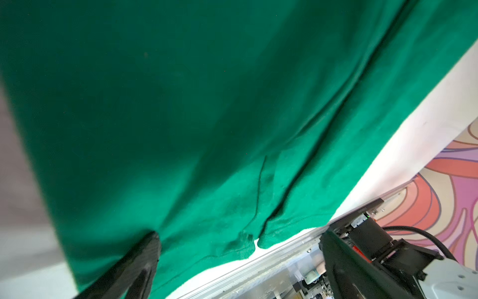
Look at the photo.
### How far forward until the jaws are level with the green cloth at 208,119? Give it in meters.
0.007

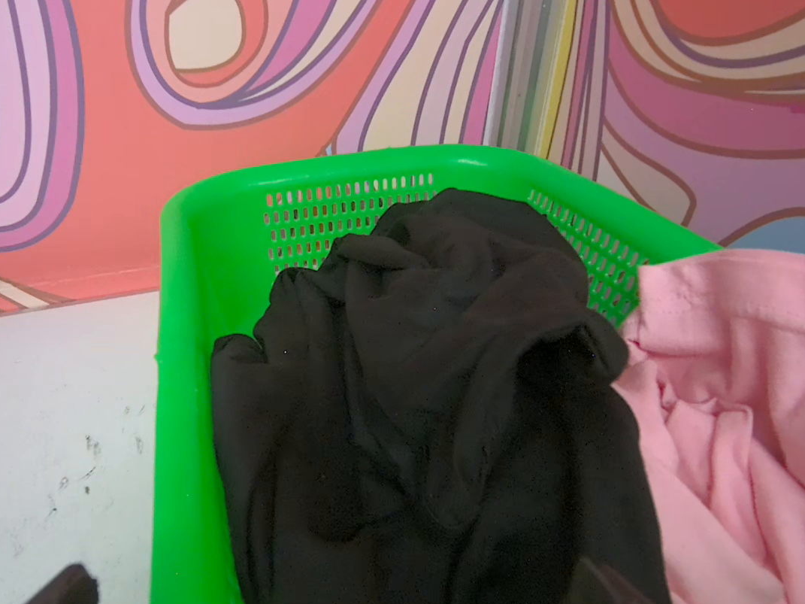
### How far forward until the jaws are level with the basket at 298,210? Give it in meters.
0.281

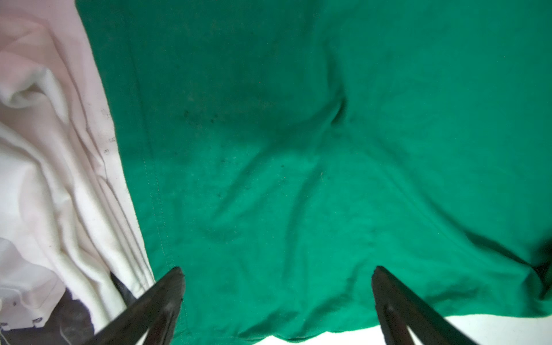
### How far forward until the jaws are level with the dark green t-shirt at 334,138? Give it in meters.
0.080

